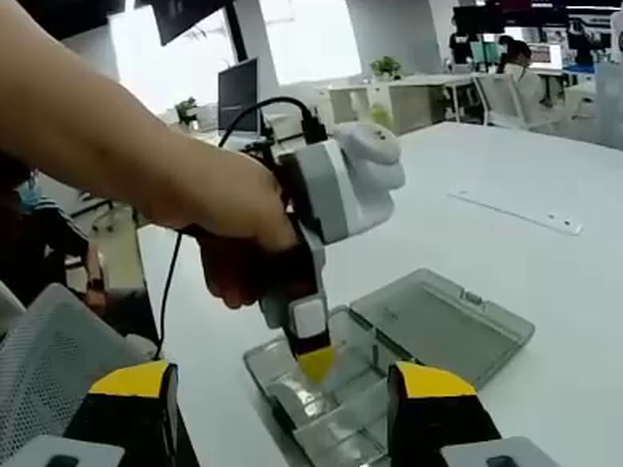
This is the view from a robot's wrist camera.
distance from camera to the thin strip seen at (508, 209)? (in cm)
53.9 centimetres
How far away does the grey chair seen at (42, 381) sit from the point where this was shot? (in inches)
7.5 inches
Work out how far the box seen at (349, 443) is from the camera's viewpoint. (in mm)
242 millimetres
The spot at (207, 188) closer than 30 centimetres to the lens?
yep
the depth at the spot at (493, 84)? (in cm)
176.0 centimetres
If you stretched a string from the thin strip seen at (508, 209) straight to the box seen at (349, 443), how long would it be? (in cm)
48.7 centimetres
